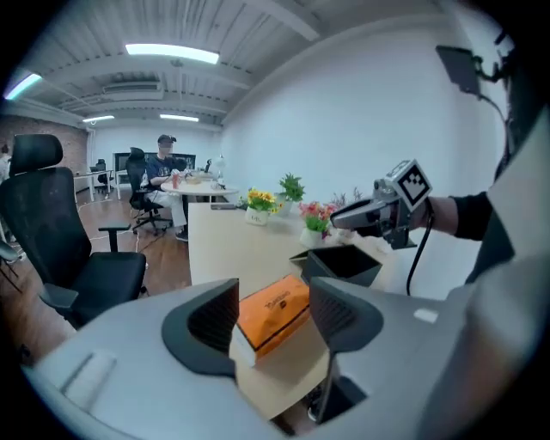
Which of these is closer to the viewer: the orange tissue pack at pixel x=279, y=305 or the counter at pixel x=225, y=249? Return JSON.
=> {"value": "orange tissue pack"}
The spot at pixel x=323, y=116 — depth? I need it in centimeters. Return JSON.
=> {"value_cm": 108.7}
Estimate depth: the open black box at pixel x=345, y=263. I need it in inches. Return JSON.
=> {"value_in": 15.9}
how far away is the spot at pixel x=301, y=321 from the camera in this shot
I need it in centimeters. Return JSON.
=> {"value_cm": 17.3}
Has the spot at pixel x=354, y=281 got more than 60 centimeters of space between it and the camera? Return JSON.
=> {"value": false}
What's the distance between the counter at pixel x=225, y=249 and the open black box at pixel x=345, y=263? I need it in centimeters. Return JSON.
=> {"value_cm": 41.6}
